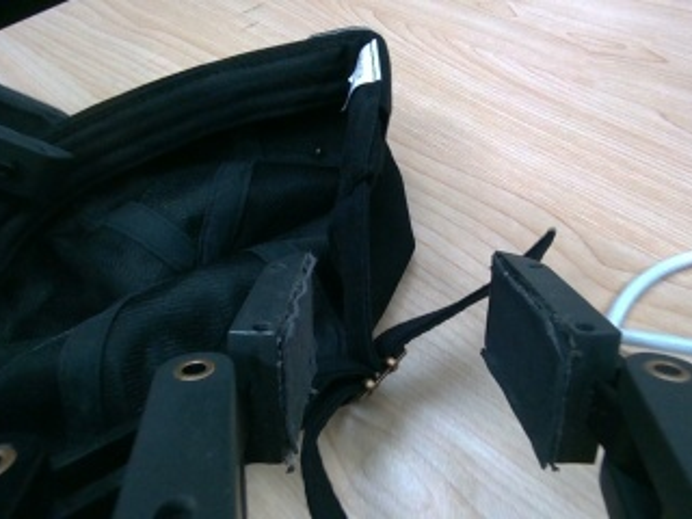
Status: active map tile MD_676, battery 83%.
Q1. How long would a straight line from the point at (424, 318) to the spot at pixel (587, 130) be?
A1. Roughly 143 mm.

Q2. camera to the point at (424, 318) distance pls
A2. Roughly 173 mm.

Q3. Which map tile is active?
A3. MD_676

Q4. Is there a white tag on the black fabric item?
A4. Yes, there is.

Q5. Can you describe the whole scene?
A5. A black fabric cap lies on a light wood-grain surface, with its inside showing and a strap with a metal buckle at the back. The dark jaws of a gripper reach in from the bottom of the view. A pale cable curves in at the right edge.

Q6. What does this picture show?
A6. A robot gripper's two dark jaws are open over a wooden-looking table, next to a black cap with an adjustable strap and a metal buckle.

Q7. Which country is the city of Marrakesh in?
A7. Morocco

